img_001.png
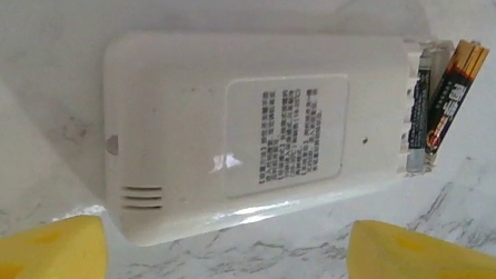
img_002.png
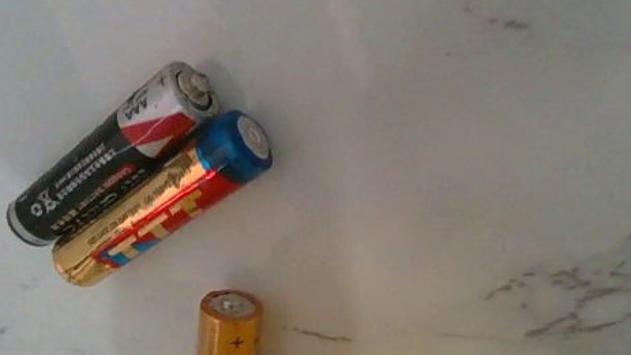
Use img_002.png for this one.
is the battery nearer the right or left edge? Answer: left
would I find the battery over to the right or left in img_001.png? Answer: right
